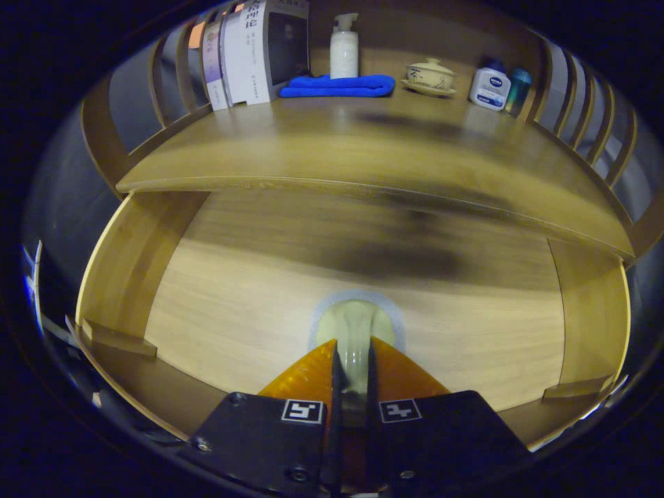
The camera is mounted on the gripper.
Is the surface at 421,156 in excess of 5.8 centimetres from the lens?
Yep
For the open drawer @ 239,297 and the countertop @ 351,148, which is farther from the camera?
The open drawer
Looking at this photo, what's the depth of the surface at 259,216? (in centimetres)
24.8 centimetres
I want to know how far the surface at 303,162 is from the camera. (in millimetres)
112 millimetres
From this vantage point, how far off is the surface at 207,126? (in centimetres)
18.6 centimetres
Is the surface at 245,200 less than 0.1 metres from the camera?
Nope
